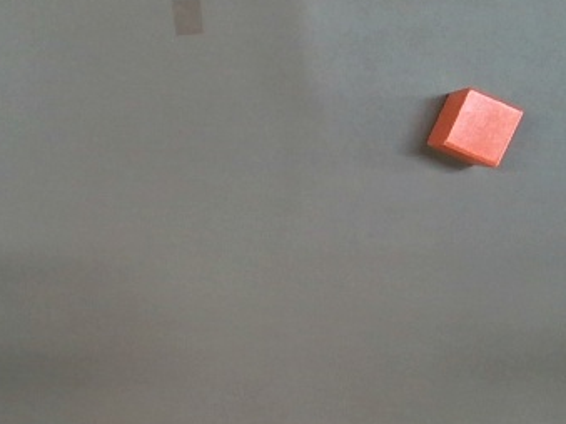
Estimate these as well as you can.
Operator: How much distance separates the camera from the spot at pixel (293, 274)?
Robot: 588 millimeters.
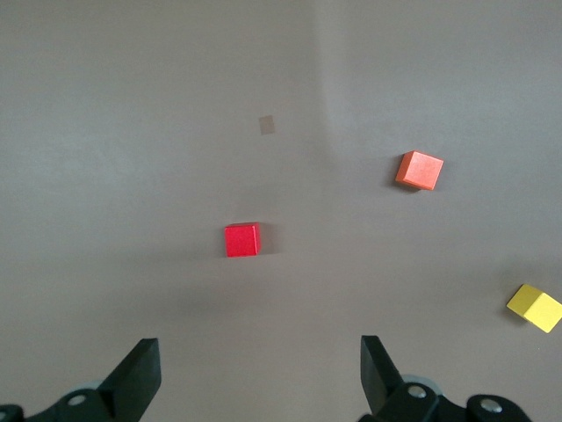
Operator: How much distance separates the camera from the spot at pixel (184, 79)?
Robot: 564 millimeters.
